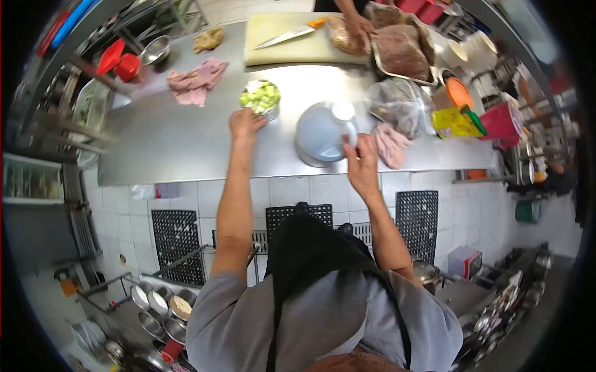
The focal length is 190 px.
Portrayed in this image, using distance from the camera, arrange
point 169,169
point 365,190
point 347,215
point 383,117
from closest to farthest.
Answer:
1. point 365,190
2. point 383,117
3. point 169,169
4. point 347,215

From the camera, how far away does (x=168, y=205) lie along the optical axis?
132.5cm

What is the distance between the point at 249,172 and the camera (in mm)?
465

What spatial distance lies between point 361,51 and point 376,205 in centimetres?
51.3

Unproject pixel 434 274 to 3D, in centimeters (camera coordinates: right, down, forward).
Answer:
(70.1, 48.1, 68.2)

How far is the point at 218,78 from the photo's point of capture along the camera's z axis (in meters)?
0.589

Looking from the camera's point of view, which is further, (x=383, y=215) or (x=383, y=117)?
(x=383, y=117)

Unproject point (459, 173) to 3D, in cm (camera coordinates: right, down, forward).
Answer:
(164.8, -5.5, 140.1)

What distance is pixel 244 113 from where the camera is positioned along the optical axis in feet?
1.553

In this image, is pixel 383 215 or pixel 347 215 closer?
pixel 383 215

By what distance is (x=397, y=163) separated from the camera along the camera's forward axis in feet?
1.878

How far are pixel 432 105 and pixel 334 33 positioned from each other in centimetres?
44.5

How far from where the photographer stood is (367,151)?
14.44 inches

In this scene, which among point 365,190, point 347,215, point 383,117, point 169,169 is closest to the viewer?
point 365,190

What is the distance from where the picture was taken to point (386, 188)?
1.391 m

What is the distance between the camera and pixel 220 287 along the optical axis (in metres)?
0.252

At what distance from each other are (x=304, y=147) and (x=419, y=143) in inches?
17.60

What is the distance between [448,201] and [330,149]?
5.483 ft

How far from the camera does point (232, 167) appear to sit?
0.435 metres

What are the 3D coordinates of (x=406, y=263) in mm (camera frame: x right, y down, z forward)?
(270, 205, 375)

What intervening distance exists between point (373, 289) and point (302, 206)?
42.15 inches

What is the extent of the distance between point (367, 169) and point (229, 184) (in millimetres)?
305
